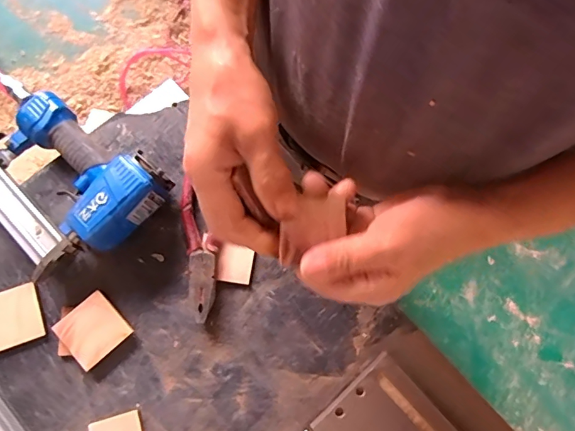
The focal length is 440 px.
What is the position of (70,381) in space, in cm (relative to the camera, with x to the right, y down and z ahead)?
(-23.0, 17.6, 46.6)

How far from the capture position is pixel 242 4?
0.318 m

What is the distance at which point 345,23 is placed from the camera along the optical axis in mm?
262

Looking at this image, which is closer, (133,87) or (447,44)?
(447,44)

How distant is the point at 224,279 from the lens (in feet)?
1.620

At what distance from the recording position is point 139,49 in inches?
57.80

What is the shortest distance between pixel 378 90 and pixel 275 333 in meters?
0.309

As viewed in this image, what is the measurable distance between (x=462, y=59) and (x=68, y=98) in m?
1.461

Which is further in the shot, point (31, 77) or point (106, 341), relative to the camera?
point (31, 77)

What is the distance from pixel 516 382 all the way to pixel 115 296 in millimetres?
1205

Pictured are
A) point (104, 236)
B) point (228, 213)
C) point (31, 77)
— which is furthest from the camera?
point (31, 77)

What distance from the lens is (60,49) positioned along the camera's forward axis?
147.5cm

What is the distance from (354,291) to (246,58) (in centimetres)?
17.7

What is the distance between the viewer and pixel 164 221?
0.511 m

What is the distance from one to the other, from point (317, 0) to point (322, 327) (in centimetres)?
34.0

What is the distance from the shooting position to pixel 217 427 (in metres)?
0.462

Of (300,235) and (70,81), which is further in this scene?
(70,81)

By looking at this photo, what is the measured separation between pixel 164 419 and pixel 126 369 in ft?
0.219

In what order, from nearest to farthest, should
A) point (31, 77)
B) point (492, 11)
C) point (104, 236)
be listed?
point (492, 11), point (104, 236), point (31, 77)

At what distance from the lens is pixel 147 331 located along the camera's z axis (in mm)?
482

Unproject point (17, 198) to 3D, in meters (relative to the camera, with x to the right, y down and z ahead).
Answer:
(-0.308, -0.020, 0.503)

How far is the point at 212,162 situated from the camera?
0.922ft

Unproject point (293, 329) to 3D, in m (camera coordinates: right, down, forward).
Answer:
(0.007, 0.127, 0.487)
